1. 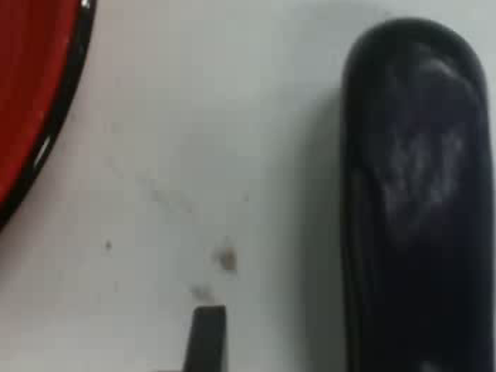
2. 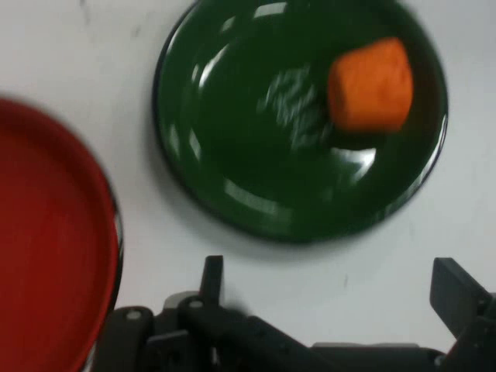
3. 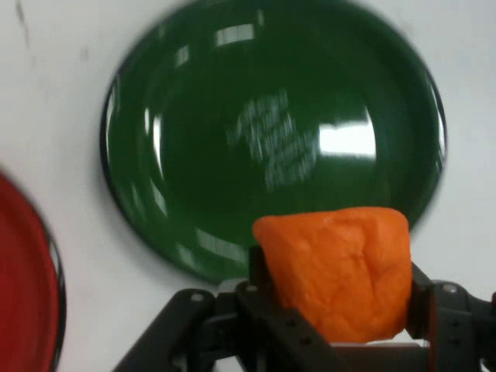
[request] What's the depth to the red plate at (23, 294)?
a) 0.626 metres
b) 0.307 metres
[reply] b
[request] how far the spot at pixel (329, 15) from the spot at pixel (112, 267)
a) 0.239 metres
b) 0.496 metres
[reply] a
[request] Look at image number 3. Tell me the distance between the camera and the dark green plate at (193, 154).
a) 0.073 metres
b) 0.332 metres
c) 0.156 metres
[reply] b
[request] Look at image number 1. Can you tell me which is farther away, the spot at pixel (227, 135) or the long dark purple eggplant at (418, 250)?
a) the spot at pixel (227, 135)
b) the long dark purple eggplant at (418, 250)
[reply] a
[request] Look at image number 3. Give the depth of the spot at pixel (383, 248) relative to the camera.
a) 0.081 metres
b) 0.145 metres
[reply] b
